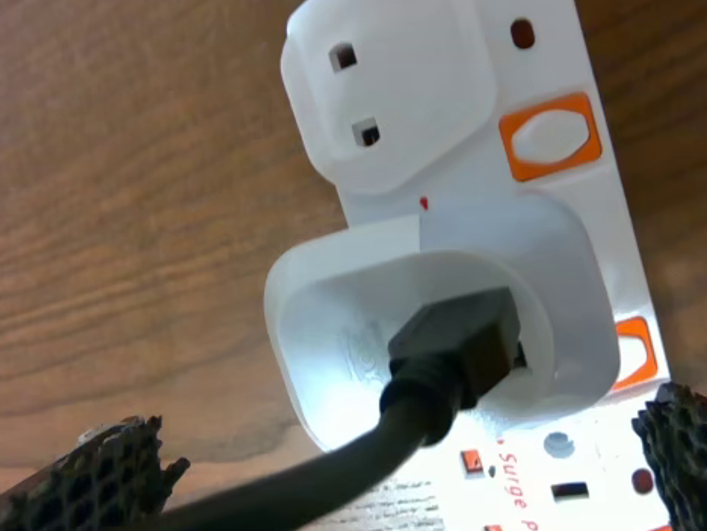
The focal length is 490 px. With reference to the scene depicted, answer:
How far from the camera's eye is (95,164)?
18.0cm

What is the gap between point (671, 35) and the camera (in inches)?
4.54

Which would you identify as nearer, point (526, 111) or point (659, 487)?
point (659, 487)

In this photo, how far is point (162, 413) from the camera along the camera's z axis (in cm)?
19.3

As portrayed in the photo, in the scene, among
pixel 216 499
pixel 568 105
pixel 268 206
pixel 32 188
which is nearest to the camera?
pixel 216 499

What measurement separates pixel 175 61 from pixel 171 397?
4.72 inches

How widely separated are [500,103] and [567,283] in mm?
47

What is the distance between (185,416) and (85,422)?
0.164 feet

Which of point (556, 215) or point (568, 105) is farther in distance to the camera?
point (568, 105)

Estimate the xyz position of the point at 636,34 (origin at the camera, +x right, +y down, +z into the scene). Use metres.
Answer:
(0.071, -0.058, 0.118)

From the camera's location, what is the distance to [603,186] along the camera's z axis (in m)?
0.109

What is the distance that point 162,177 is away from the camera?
6.78 inches

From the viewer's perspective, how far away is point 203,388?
18.4 centimetres

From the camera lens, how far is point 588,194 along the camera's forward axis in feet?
0.358

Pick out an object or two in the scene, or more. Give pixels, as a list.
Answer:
- socket (603,257)

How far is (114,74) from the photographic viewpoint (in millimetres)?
171

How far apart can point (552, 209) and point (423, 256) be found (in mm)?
25

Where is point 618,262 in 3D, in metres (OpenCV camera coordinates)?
(0.062, -0.001, 0.111)
